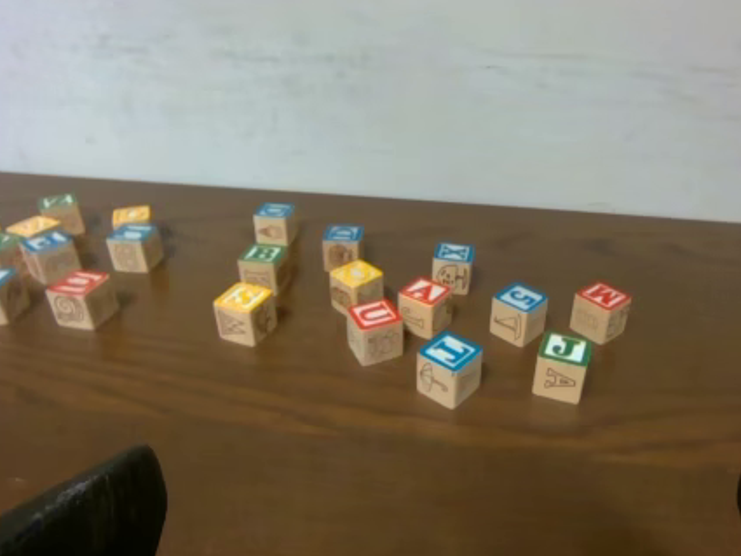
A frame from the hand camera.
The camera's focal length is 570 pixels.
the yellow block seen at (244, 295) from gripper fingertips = 327 millimeters
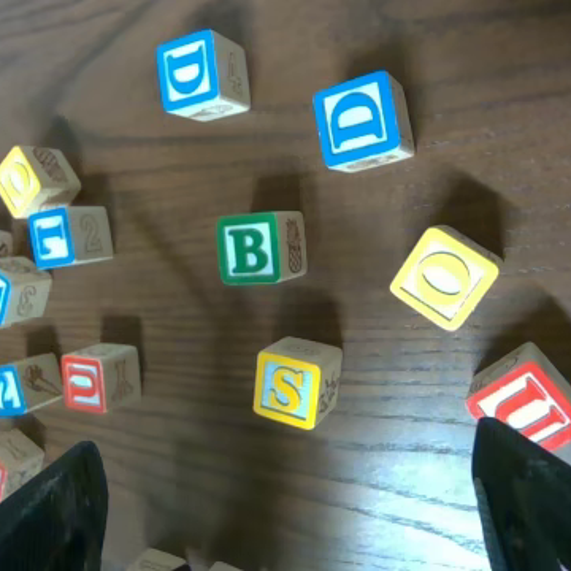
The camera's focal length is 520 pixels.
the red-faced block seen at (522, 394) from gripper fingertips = 125 millimeters
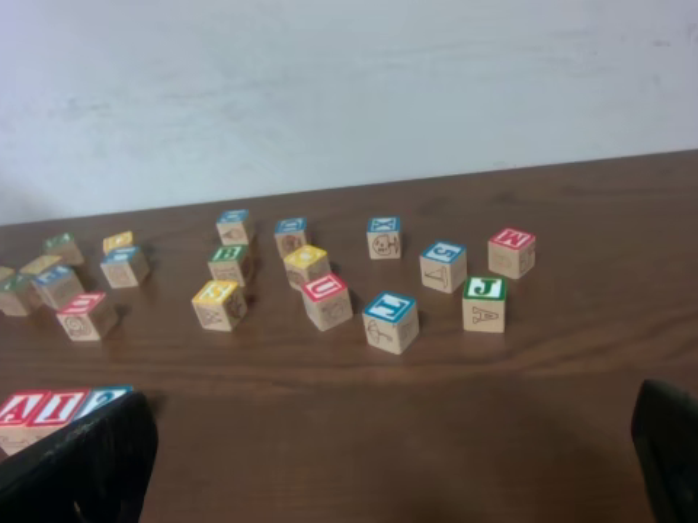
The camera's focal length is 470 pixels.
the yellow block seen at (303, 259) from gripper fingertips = 332 millimeters
